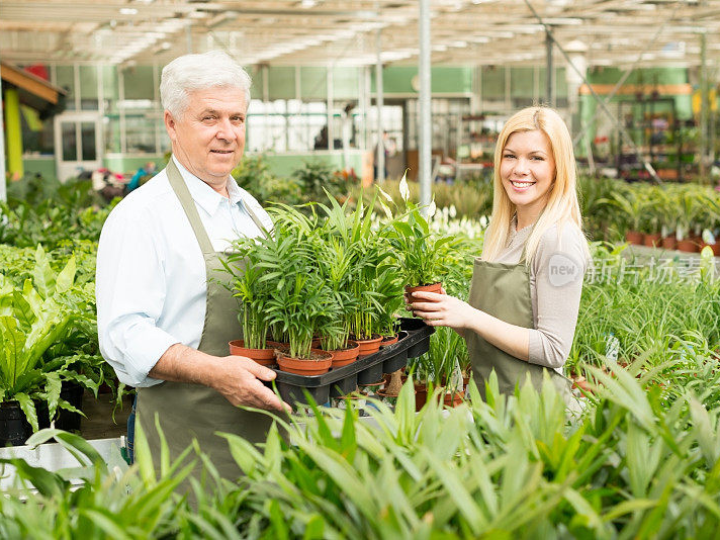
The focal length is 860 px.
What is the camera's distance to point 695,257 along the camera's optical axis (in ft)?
20.1

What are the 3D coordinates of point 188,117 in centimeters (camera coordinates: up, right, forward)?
(35, -39, 198)

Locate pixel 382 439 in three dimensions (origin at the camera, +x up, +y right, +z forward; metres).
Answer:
(-0.27, 0.04, 1.40)

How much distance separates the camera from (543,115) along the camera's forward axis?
2111mm

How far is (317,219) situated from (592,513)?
117 cm

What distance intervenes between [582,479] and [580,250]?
897 mm

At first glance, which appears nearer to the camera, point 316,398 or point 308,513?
point 308,513

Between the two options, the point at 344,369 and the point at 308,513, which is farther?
the point at 344,369

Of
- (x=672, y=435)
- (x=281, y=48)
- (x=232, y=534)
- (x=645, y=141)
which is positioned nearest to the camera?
(x=232, y=534)

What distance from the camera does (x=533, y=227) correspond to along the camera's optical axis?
2.16 meters

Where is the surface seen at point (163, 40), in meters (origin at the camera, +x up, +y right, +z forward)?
(4.09, -3.51, 15.44)

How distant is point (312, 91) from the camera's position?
19480 mm

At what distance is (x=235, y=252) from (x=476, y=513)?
1046 millimetres

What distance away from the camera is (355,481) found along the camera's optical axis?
3.99 ft

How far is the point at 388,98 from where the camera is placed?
23.8 metres

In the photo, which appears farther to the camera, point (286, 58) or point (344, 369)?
point (286, 58)

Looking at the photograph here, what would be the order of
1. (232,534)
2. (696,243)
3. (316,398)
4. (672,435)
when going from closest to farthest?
(232,534), (672,435), (316,398), (696,243)

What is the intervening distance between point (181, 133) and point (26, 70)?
793 inches

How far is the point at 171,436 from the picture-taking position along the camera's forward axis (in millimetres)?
2073

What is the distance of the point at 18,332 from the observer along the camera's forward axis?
3062mm

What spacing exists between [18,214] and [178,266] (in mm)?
5160

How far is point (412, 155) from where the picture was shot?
77.4 ft

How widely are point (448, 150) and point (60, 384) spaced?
20.9m
